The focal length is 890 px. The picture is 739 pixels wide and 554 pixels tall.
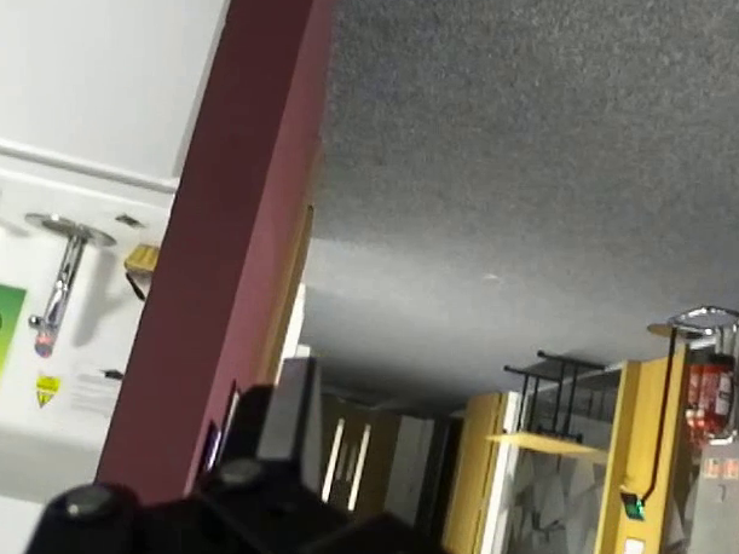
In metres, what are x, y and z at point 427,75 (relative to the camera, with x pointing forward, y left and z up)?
(2.796, -0.186, 0.643)

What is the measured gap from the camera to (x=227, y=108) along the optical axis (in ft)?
6.157

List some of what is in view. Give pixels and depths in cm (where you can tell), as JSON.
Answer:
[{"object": "red fire extinguisher", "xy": [711, 393], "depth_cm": 517.8}, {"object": "corridor", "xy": [454, 332]}]

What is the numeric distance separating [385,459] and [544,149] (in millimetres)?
5511

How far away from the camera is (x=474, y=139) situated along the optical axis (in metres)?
3.167

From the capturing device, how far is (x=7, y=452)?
2.437 metres

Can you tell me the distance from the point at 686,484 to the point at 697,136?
3.494 m

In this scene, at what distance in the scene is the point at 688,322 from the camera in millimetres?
4724

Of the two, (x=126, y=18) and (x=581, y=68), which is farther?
(x=581, y=68)

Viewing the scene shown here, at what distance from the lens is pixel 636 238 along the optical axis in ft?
12.283

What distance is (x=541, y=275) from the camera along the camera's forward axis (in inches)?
173.73

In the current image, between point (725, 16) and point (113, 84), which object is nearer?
point (113, 84)

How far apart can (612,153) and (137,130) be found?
5.860 feet

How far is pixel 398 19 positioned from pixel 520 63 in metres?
0.392

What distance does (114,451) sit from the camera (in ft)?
5.756

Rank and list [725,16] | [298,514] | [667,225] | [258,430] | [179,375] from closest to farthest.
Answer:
1. [298,514]
2. [258,430]
3. [179,375]
4. [725,16]
5. [667,225]

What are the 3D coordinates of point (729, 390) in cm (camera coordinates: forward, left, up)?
(512.8, -214.6, -67.4)

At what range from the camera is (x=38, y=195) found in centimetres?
204.1
